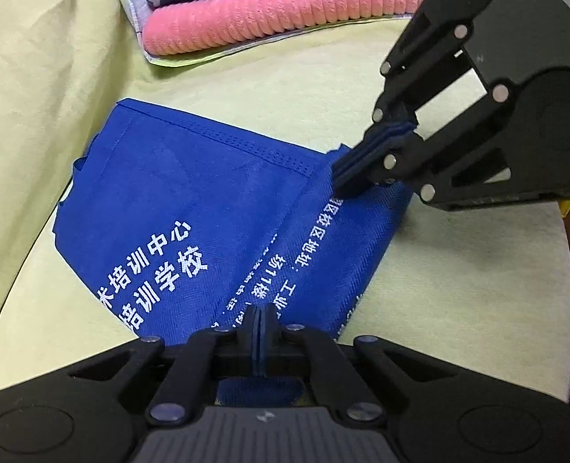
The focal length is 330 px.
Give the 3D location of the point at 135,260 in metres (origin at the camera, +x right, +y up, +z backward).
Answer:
(-0.105, -0.021, -0.218)

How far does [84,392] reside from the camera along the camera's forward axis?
5.9 centimetres

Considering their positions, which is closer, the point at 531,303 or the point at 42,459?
the point at 42,459

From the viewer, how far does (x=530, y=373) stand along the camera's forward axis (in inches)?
4.79

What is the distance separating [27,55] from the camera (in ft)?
1.023

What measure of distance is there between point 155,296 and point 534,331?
0.748 ft

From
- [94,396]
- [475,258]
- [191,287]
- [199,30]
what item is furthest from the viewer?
[199,30]

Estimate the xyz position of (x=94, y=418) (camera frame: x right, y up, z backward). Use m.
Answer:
(-0.038, -0.038, -0.052)

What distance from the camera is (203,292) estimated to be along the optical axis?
0.191m

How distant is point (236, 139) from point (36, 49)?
1.269 feet

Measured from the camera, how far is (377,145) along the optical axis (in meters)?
0.165

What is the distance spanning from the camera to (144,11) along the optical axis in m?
0.485

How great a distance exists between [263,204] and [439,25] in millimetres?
141

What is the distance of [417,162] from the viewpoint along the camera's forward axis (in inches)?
5.23

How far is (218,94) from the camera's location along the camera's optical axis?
1.299 feet

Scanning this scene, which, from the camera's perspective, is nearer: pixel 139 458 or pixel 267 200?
pixel 139 458

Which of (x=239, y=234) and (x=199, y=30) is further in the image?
(x=199, y=30)

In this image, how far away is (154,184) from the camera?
0.225 m

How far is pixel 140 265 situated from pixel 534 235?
259 millimetres

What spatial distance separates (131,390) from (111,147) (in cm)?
24.8

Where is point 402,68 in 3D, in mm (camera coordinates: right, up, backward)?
(61, 83, -150)

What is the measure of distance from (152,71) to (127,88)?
0.057m

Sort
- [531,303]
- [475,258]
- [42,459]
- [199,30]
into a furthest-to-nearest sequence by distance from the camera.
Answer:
[199,30]
[475,258]
[531,303]
[42,459]
